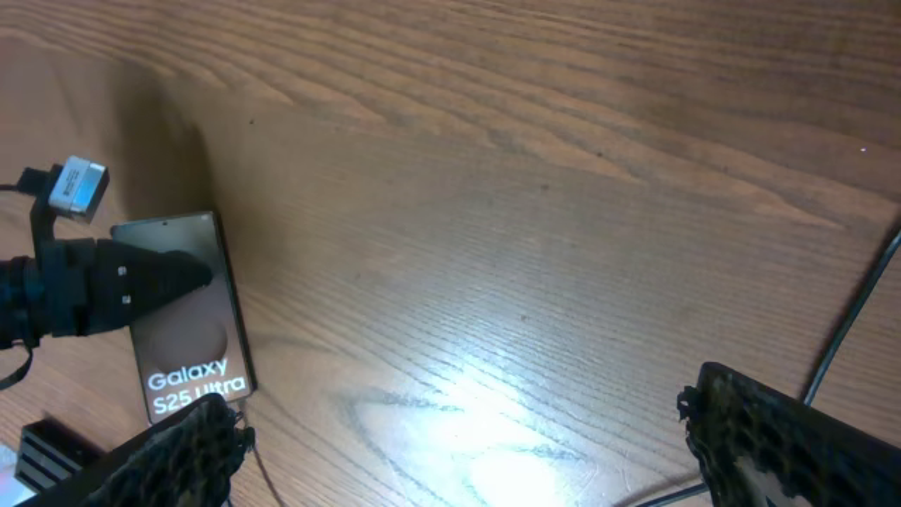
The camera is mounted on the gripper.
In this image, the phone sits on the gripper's left.
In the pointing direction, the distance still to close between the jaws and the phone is 24 cm.
